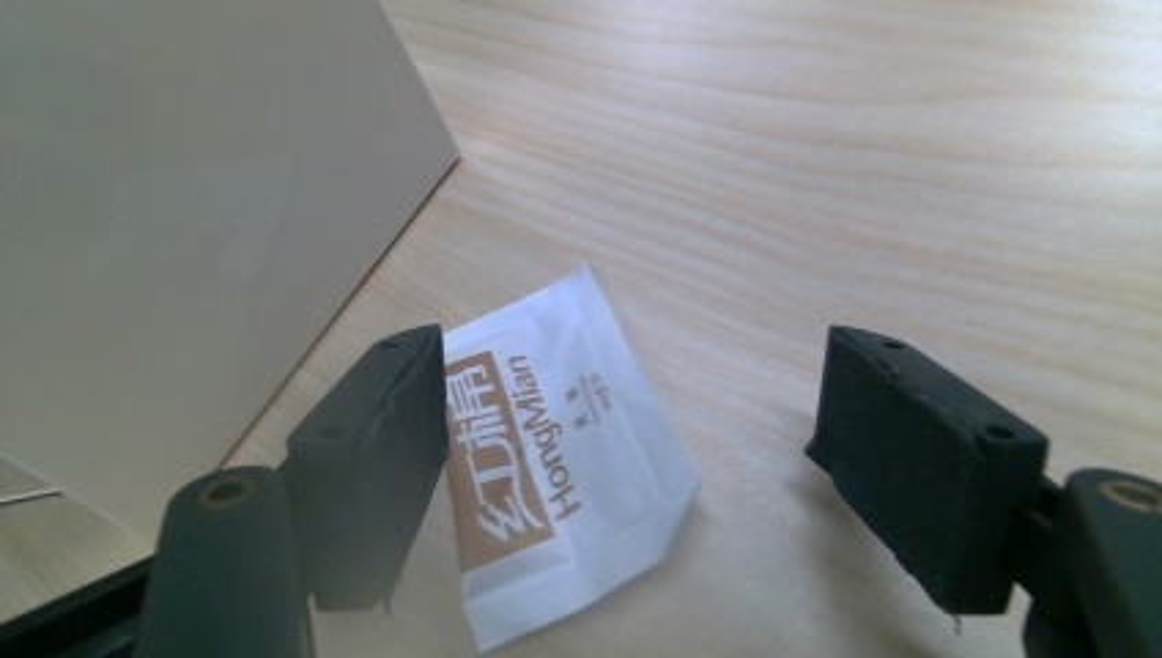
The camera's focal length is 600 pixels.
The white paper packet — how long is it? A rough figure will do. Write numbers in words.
seven centimetres
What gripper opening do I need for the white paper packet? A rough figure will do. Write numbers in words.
five centimetres
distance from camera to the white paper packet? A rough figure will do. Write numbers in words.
twelve centimetres
